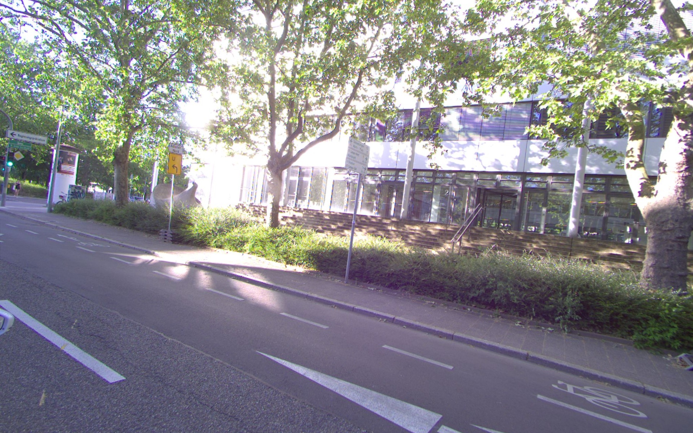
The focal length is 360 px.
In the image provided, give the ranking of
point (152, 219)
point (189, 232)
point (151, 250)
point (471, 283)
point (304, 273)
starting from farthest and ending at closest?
point (152, 219)
point (189, 232)
point (151, 250)
point (304, 273)
point (471, 283)

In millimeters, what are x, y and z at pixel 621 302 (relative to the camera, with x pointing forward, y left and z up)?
(6455, -4962, -1330)

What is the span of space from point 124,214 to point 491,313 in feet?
49.5

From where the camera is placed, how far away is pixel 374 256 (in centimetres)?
962

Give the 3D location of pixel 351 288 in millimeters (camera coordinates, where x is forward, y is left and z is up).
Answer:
(8752, -75, -1467)

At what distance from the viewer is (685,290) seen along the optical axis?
21.4 ft

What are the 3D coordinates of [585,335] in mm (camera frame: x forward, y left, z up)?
(6649, -4441, -1958)

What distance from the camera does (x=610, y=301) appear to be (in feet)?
21.6

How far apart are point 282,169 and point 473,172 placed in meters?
13.0

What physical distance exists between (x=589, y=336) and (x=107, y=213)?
18605mm

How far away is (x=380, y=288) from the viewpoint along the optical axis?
351 inches

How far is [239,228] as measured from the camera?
41.8ft

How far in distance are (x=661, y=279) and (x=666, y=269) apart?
20 cm

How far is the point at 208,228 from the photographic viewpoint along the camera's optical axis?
12.5 m

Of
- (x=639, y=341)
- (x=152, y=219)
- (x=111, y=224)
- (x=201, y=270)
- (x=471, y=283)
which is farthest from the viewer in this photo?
(x=111, y=224)

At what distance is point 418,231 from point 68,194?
24.0m

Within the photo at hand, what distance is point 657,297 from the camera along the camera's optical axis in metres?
6.36

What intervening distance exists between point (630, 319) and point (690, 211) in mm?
2215

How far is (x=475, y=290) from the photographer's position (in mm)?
7841

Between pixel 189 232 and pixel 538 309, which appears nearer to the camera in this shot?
pixel 538 309

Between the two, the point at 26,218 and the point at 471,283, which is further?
the point at 26,218

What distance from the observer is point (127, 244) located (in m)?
11.8

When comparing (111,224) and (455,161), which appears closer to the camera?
(111,224)
